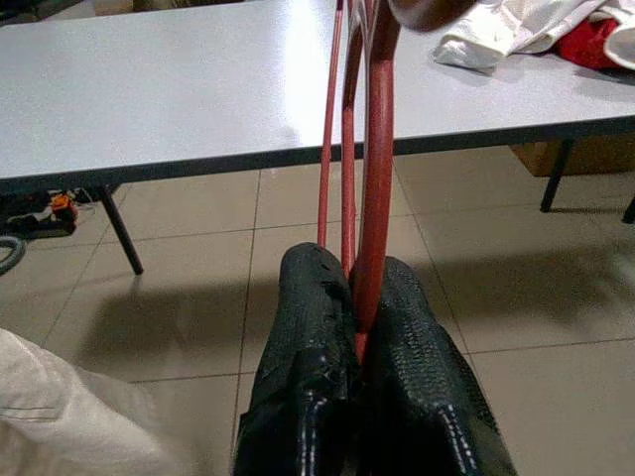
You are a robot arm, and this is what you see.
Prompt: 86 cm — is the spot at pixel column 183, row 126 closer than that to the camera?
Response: Yes.

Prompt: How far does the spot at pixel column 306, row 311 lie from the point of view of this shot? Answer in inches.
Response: Maybe 2.6 in.

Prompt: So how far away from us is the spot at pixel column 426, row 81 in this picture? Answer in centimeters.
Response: Approximately 39.3 cm.

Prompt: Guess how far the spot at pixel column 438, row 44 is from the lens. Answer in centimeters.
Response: Its depth is about 47.1 cm.

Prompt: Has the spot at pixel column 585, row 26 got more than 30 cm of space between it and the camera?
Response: Yes.

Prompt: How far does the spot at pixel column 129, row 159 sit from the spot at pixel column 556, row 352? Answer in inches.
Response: My estimate is 38.5 in.

